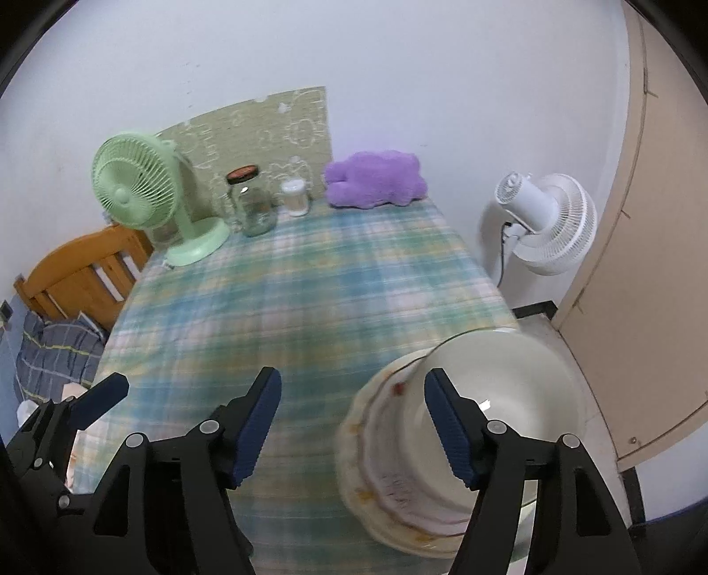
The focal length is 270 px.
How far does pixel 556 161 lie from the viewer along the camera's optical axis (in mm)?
594

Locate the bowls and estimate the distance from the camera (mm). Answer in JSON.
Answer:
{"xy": [522, 398], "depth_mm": 165}

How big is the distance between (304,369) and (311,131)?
0.504 metres

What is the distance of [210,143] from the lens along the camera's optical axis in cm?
48.6

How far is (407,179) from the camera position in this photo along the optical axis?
54.3cm

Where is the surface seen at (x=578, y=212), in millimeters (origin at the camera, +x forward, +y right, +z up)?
(443, 523, 210)

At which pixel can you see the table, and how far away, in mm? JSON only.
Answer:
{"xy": [310, 310], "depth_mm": 387}

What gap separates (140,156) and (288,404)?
446mm

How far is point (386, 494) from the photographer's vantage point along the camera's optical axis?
0.178 meters

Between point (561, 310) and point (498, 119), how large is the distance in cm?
99.9

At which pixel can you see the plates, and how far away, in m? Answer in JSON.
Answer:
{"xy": [376, 465], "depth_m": 0.198}

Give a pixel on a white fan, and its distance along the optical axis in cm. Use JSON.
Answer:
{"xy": [544, 221], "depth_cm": 52.0}

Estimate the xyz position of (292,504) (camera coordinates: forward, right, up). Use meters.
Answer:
(0.212, -0.059, -0.200)

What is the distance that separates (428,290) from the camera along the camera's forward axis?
0.395 meters

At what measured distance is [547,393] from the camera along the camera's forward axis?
14.9 cm

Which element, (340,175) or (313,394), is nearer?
(313,394)

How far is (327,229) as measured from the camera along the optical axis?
531 millimetres

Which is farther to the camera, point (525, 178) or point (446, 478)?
point (525, 178)

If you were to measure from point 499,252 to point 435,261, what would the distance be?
0.569 meters

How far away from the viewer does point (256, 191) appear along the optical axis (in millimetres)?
479

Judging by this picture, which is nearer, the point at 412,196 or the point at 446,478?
the point at 446,478
